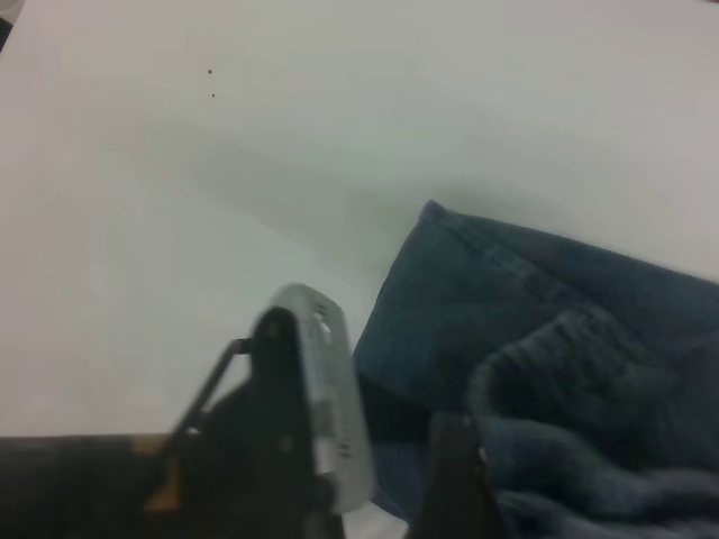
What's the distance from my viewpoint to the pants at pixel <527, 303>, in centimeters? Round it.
I'd estimate 42 cm.
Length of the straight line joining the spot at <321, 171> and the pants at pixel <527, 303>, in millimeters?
Roughly 212 mm in a straight line.
